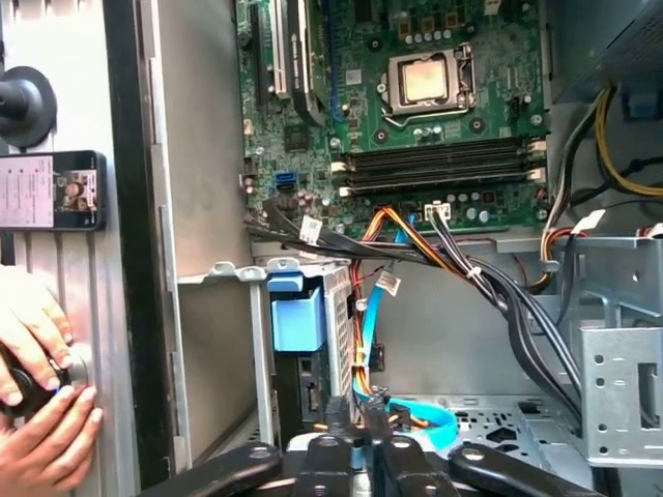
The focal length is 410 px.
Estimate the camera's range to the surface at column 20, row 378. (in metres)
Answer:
It's about 0.387 metres away.
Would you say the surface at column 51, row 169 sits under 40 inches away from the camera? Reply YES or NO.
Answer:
YES.
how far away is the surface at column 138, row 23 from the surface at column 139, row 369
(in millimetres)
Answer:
They're about 175 millimetres apart.
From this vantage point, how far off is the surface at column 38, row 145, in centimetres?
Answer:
I'd estimate 41.9 centimetres.
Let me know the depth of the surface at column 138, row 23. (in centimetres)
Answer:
The surface at column 138, row 23 sits about 20.4 centimetres away.
